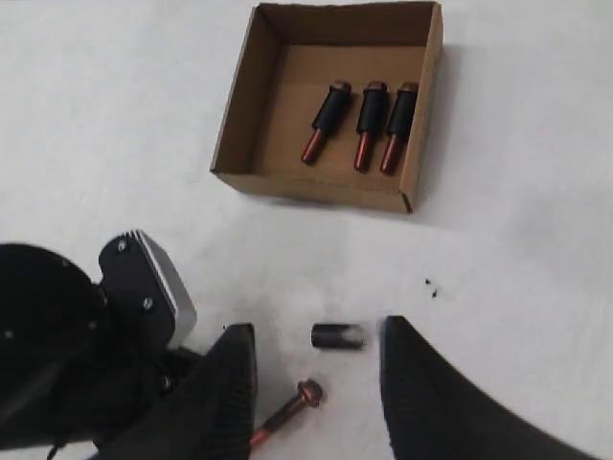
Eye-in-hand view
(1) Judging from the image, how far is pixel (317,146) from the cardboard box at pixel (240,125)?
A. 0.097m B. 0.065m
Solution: B
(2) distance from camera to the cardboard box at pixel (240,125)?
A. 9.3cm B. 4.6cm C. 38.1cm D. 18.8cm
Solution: C
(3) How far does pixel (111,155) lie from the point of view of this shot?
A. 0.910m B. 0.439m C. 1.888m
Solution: B
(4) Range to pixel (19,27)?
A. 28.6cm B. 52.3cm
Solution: B
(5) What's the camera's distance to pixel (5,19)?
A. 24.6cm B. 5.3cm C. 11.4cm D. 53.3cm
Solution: D
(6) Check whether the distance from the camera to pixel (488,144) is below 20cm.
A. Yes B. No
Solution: B
